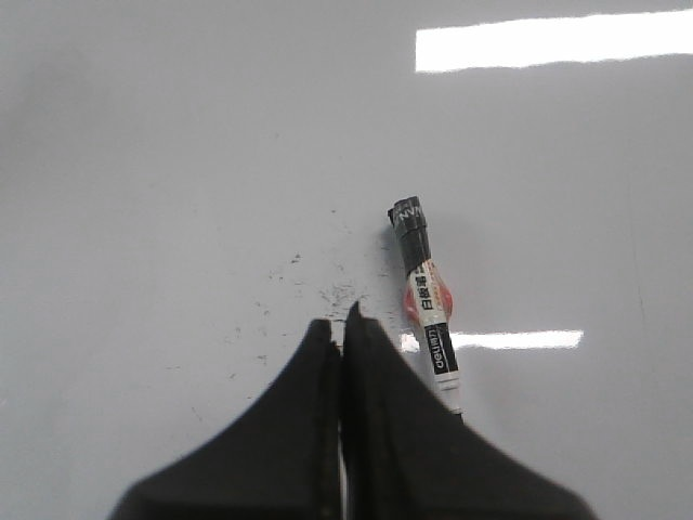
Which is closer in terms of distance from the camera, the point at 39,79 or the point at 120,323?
the point at 120,323

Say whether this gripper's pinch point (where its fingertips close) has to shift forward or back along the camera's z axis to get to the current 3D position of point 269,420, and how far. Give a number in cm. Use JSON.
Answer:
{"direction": "back", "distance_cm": 4.4}

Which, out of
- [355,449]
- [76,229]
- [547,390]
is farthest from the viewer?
[76,229]

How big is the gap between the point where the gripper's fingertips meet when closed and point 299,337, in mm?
227

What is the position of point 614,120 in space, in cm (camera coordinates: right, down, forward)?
(18.2, -8.0, 36.6)

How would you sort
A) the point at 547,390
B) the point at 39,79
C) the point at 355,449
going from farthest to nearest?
the point at 39,79 → the point at 547,390 → the point at 355,449

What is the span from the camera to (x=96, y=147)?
1.249 feet

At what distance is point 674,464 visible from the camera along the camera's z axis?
0.309m

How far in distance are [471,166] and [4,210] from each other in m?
0.322

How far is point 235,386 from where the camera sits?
0.332 metres

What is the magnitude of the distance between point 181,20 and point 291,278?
8.56 inches

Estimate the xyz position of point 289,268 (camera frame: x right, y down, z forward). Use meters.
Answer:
(-0.038, 0.020, 0.351)

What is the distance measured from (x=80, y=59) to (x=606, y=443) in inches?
17.31

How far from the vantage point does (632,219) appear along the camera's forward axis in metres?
0.349

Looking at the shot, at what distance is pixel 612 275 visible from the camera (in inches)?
13.40

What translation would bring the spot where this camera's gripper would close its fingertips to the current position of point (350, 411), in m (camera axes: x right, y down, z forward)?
(0.001, 0.000, -0.014)

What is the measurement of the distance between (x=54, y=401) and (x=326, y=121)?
0.252m

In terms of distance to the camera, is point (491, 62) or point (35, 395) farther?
point (491, 62)

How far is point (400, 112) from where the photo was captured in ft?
1.233

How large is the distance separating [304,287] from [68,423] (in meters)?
0.166

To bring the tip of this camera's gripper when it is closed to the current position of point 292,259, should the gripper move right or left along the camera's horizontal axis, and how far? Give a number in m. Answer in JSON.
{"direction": "left", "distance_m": 0.036}

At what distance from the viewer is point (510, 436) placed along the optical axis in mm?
318

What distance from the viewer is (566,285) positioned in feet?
1.116

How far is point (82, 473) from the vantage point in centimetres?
32.3

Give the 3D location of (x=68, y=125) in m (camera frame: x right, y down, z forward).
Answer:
(-0.200, -0.081, 0.387)

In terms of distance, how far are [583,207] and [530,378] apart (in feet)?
0.384

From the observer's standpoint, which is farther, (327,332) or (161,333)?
(161,333)
